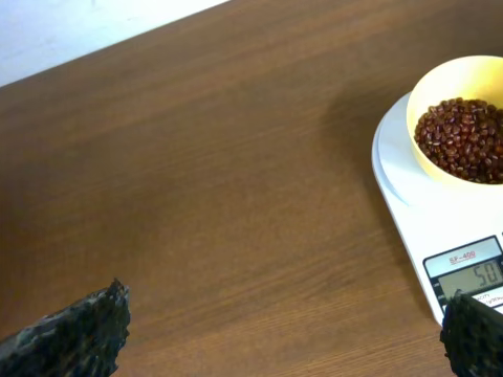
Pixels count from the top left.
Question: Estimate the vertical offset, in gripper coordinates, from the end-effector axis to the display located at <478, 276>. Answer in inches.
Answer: 4.9 in down

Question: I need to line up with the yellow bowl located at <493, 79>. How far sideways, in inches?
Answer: 7.0 in right

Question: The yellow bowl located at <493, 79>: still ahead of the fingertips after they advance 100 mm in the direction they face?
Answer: yes

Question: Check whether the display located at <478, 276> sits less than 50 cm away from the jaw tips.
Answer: yes

